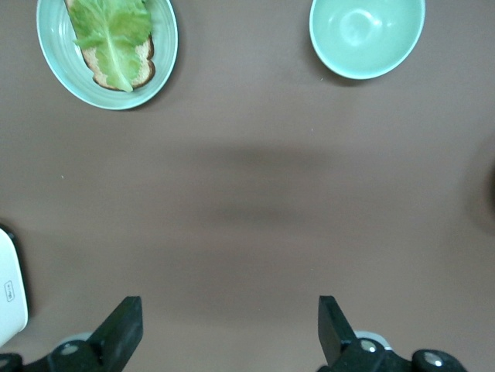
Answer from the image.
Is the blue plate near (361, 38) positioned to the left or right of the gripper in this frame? Right
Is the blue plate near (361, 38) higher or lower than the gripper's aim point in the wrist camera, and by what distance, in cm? 24.4 cm up
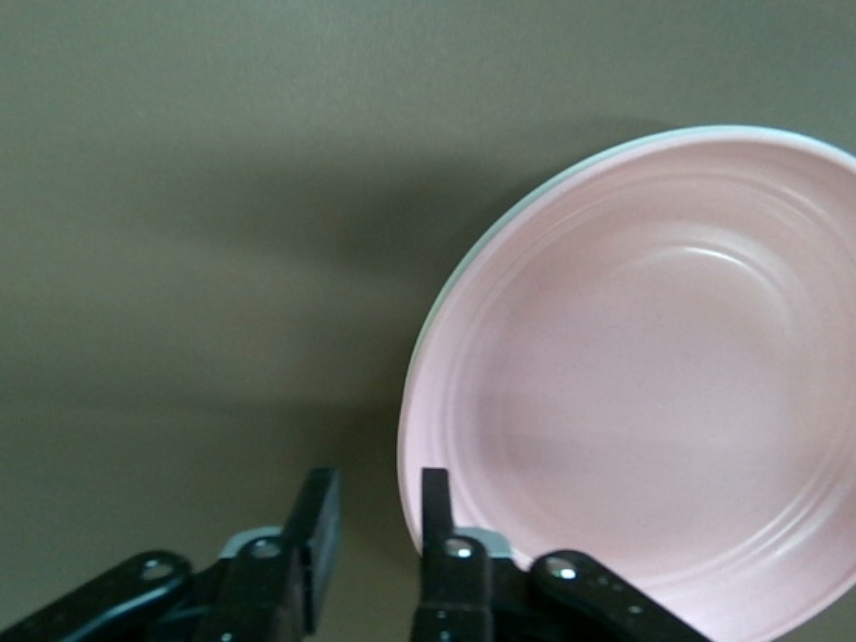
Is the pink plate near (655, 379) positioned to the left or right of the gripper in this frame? Right
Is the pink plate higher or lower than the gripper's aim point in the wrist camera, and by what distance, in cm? 2.0 cm up
